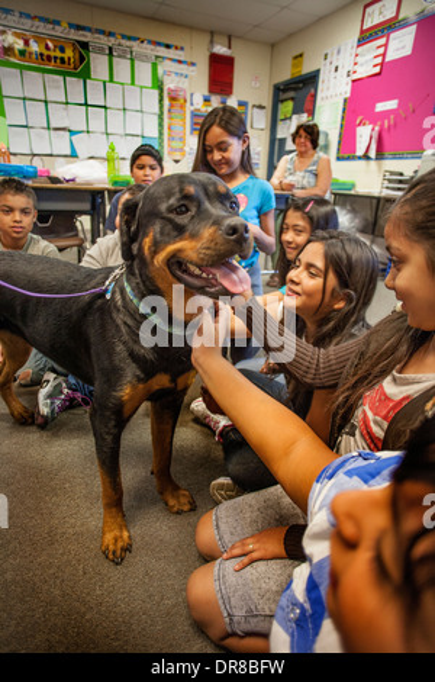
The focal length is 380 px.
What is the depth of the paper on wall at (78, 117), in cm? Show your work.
Edges: (77, 105), (77, 130)
Real span ≈ 35.3 cm
Span in pixels = 130 − 105 = 25 px
Depth = focal length × real span ÷ span in pixels = 380 × 35.3 ÷ 25 = 536.6 cm
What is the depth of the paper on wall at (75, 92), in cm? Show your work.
Edges: (74, 78), (75, 104)
Real span ≈ 36.3 cm
Span in pixels = √((75 − 74)² + (104 − 78)²) = 26 px
Depth = focal length × real span ÷ span in pixels = 380 × 36.3 ÷ 26 = 530.5 cm
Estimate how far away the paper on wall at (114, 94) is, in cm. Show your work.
Edges: (114, 83), (114, 108)
Real span ≈ 36.2 cm
Span in pixels = 108 − 83 = 25 px
Depth = focal length × real span ÷ span in pixels = 380 × 36.2 ÷ 25 = 550.2 cm
